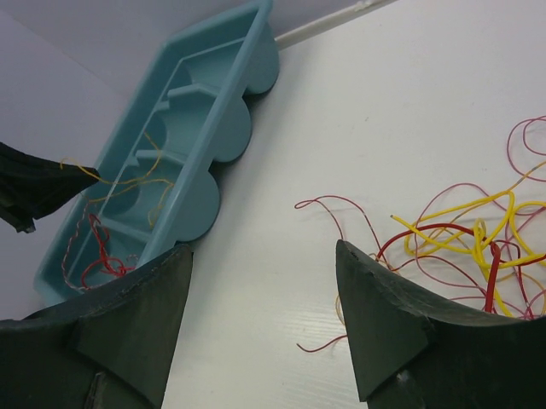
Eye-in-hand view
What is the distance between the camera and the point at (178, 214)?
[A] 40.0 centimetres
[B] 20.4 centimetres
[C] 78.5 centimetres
[A] 40.0 centimetres
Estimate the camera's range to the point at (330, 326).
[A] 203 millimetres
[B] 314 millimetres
[B] 314 millimetres
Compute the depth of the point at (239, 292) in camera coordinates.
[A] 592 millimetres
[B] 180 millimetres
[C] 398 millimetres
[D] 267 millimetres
[C] 398 millimetres
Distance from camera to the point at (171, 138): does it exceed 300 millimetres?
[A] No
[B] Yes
[B] Yes
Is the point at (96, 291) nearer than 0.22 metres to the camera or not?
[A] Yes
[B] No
[A] Yes
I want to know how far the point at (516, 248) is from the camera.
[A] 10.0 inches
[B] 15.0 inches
[A] 10.0 inches
